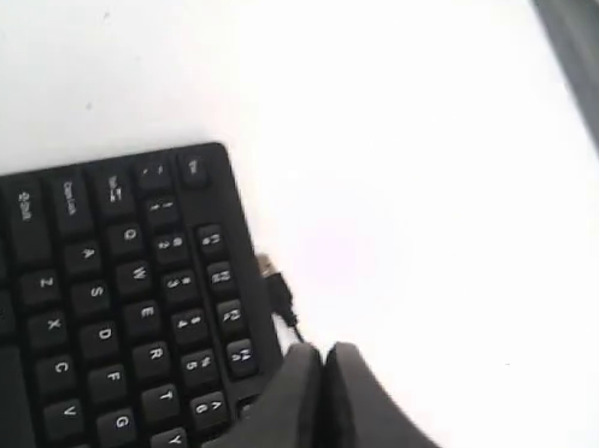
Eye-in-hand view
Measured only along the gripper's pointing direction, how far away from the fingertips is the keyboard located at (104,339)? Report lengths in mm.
127 millimetres
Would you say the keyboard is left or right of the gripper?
Left
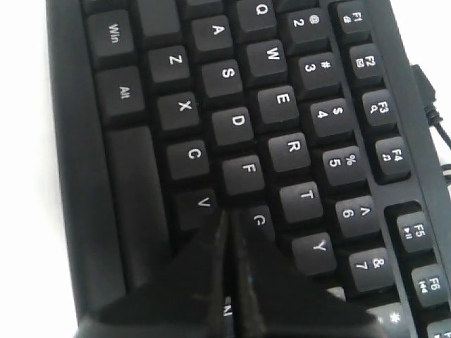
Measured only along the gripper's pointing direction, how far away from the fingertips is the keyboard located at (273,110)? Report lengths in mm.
29 millimetres
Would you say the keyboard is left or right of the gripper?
Right
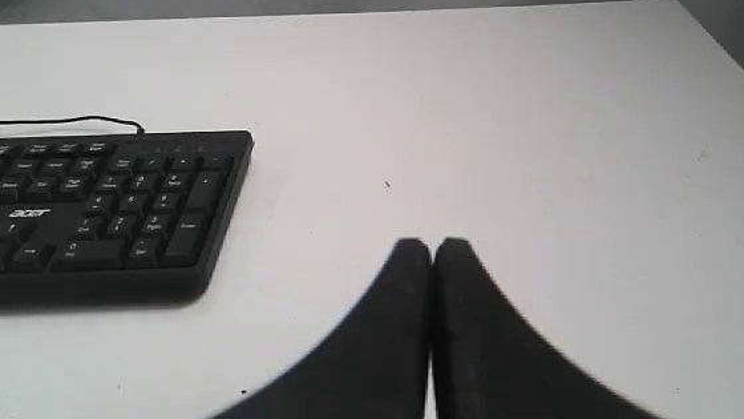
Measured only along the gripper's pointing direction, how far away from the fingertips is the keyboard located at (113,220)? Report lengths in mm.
238 millimetres
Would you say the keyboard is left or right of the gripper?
Left
